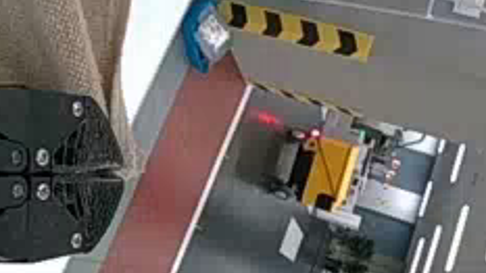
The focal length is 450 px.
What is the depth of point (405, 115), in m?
2.57
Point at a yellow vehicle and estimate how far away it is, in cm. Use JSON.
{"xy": [318, 157], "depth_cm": 462.2}
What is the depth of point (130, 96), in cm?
39.8
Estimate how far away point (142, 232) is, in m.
2.38
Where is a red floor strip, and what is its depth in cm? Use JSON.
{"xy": [136, 269], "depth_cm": 245.5}
